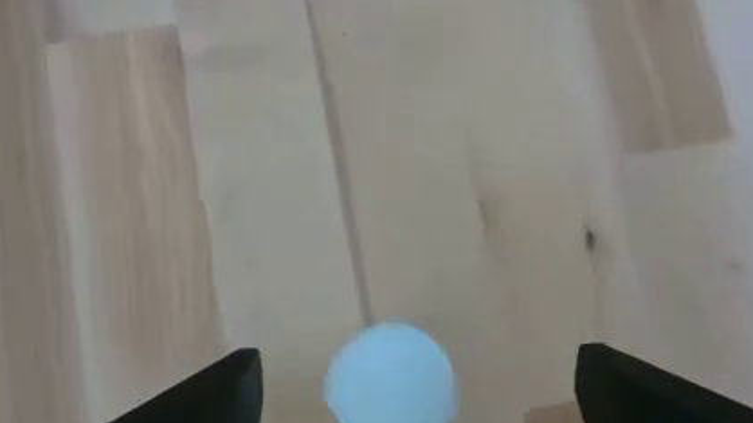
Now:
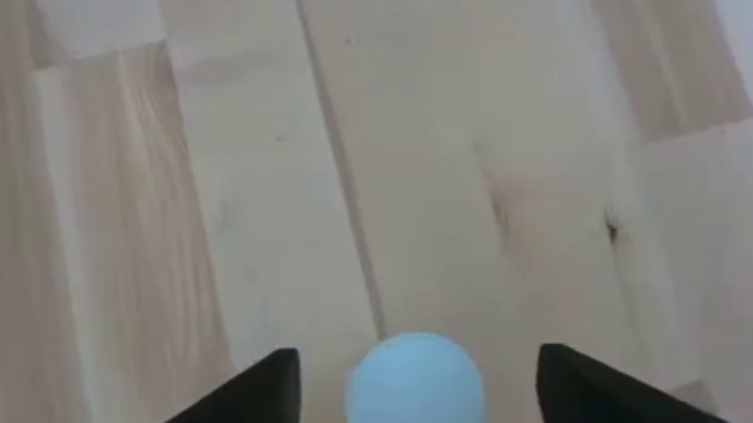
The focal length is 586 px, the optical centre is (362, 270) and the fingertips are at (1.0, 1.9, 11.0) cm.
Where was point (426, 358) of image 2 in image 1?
[405, 347]
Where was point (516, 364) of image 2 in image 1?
[491, 358]
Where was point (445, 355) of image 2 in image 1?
[421, 345]
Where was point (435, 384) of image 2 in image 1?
[412, 371]
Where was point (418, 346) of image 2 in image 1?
[398, 336]
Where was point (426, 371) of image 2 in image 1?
[403, 359]
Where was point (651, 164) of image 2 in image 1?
[632, 177]
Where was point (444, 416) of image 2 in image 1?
[417, 402]
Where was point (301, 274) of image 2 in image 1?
[294, 261]
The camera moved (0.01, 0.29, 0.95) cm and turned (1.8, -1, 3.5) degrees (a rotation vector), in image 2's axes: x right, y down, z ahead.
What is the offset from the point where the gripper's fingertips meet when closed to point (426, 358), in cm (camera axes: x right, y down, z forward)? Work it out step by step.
Match in image 1: (405, 347)
Lens distortion: small
Without the rotation = (405, 347) rotated by (-1.8, 1, -3.5) degrees = (421, 363)
Parallax in x = 421 − 426 = -5 px, too small to triangulate
Estimated depth ≈ 11.0 cm
Right of the camera = (x − centre x) × depth / focal length = (426 − 362) × 11.0 / 586 = 1.2 cm
Down from the camera = (y − centre y) × depth / focal length = (358 − 270) × 11.0 / 586 = 1.7 cm
From the fingertips = (right, down, depth) − fingertips = (1.2, 1.7, 11.0) − (1.0, 1.9, 11.0) = (0.2, -0.2, 0.0) cm
Between the fingers? yes
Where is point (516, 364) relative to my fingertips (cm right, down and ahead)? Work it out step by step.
Match in image 1: (491, 358)
Lens distortion: small
Without the rotation = (491, 358) rotated by (-1.8, 1, -3.5) degrees = (508, 369)
Parallax in x = 508 − 516 = -8 px, too small to triangulate
Estimated depth ≈ 17.1 cm
Right of the camera = (x − centre x) × depth / focal length = (516 − 362) × 17.1 / 586 = 4.5 cm
Down from the camera = (y − centre y) × depth / focal length = (364 − 270) × 17.1 / 586 = 2.7 cm
From the fingertips = (right, down, depth) − fingertips = (4.5, 2.7, 17.1) − (1.0, 1.9, 11.0) = (3.5, 0.8, 6.1) cm
Between the fingers? no
